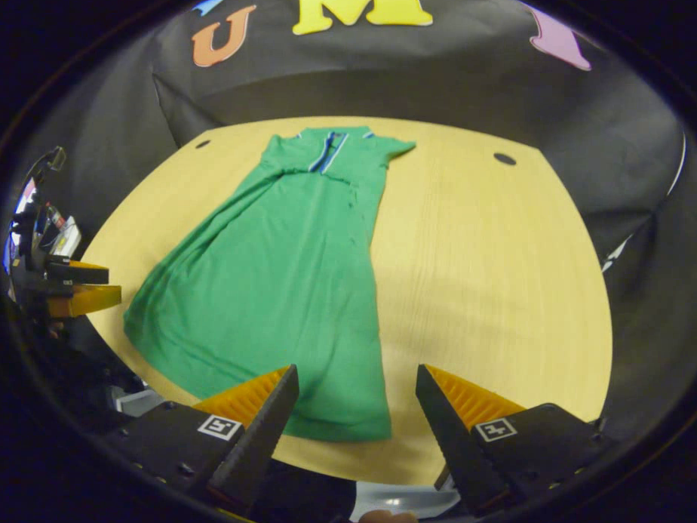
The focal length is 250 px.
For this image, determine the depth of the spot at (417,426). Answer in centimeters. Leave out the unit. 16.0
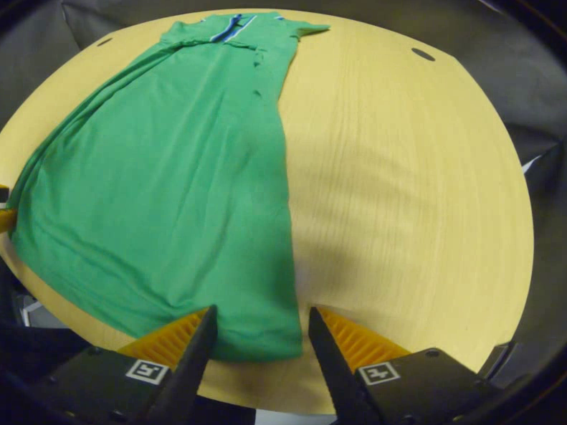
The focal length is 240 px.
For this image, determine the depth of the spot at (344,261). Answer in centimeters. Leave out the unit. 14.8
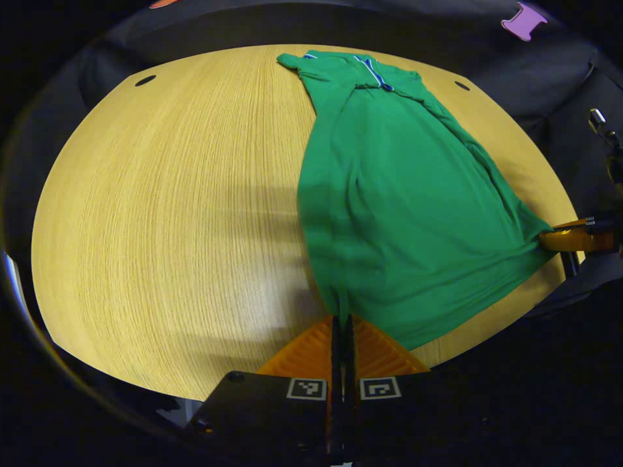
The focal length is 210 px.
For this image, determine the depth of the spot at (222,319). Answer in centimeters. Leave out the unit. 12.9
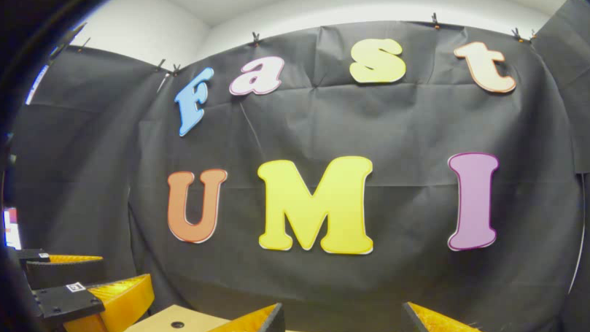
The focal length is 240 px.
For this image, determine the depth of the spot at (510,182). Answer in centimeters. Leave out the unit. 45.8
